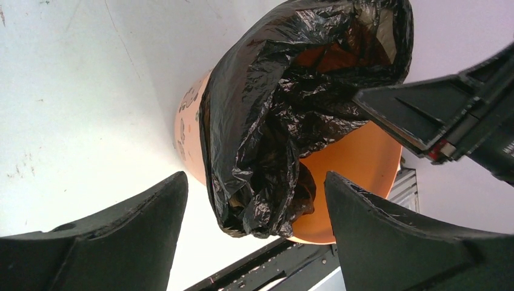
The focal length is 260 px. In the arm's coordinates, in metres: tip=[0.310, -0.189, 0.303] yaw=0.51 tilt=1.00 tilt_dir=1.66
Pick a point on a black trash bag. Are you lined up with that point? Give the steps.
Black trash bag: at (291, 57)
Going straight down, the gripper lands at: (215, 169)
Offset right in the picture ≈ 0.056 m
Offset up in the picture ≈ 0.089 m
Picture right, in the arm's axes = (cos(yaw), sin(yaw)) = (cos(0.51), sin(0.51)) = (0.873, 0.488)
Picture up, in the arm's axes = (-sin(yaw), cos(yaw)) = (-0.488, 0.873)
Move = offset right × picture right + offset up × picture up = 0.056 × (0.873, 0.488) + 0.089 × (-0.488, 0.873) = (0.005, 0.105) m
Target = tip + move = (0.310, -0.189) + (0.005, 0.105) = (0.315, -0.084) m
Distance to move = √(0.005² + 0.105²) = 0.105 m
Lined up (within 0.02 m)? 0.105 ≥ 0.02, so no
